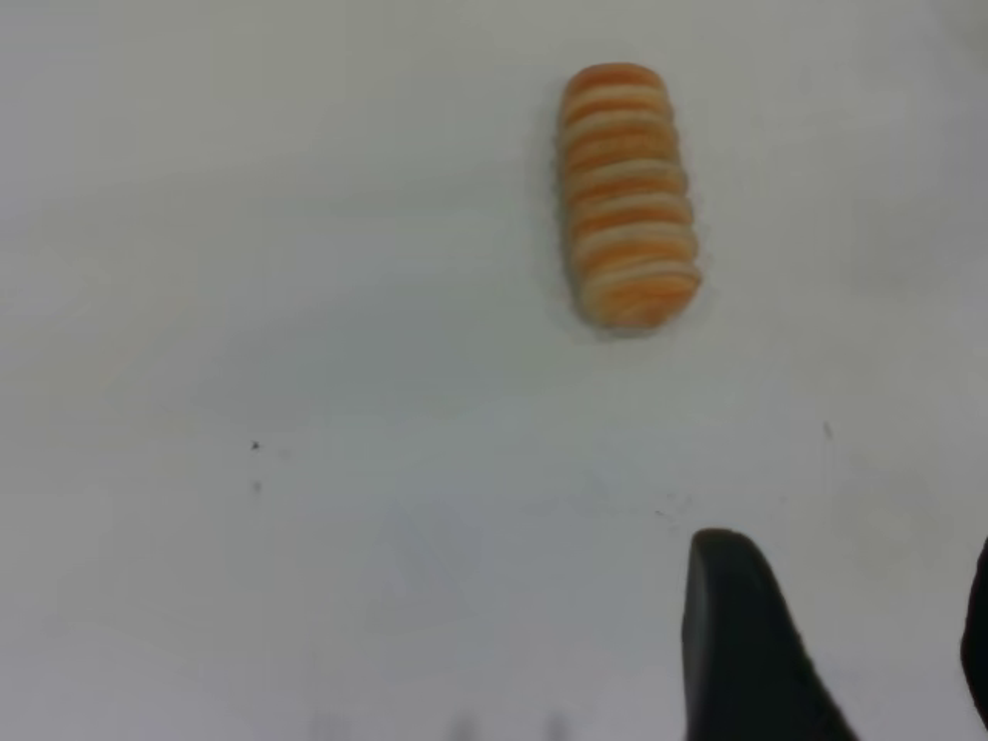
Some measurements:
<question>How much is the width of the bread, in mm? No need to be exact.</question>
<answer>60 millimetres.</answer>
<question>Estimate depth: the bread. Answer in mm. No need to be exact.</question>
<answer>456 millimetres.</answer>
